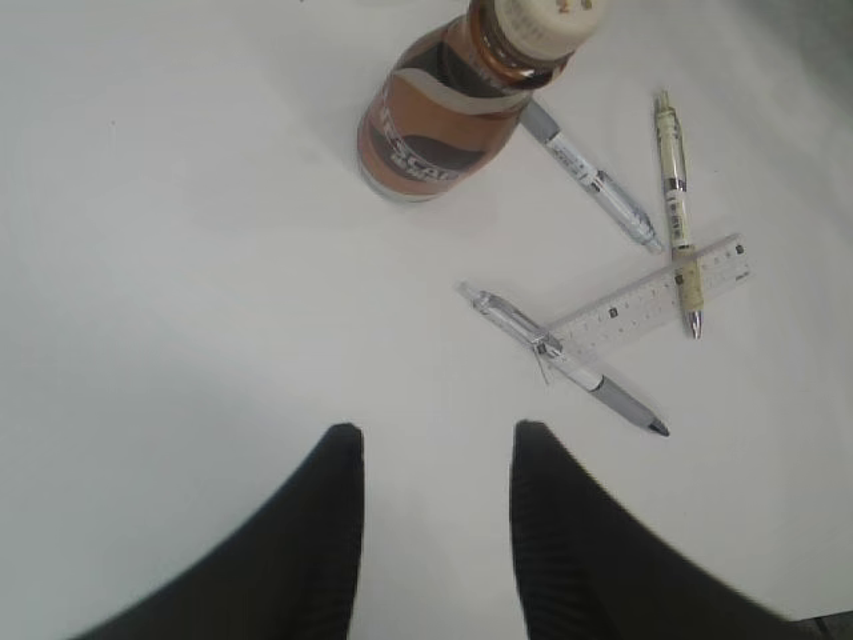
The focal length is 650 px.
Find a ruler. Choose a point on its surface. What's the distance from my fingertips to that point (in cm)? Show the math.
Where the fingertips would meet: pixel (439, 470), depth ≈ 12.0 cm
Ruler: pixel (644, 306), depth ≈ 39.0 cm
Forward = object depth - fingertip depth = 39.0 - 12.0 = 27.0 cm
Right of the fingertips ≈ 12.7 cm
Down from the fingertips ≈ -2.7 cm
Total distance = √(forward² + right² + down²) = √(27.0² + 12.7² + (-2.7)²) = 30.0 cm
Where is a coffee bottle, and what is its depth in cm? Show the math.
Position in the image: (445, 110)
Opposite edges: (420, 38), (519, 117)
Size in the image = √((519 - 420)² + (117 - 38)²) = 127 px
Actual size ≈ 5.0 cm
Distance = focal length · actual size / size in the image = 650 · 5.0 / 127 = 25.6 cm
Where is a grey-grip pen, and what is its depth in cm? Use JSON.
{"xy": [596, 183], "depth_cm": 38.0}
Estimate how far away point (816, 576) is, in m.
0.413
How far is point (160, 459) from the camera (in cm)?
29.5
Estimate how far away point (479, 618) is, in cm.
33.8
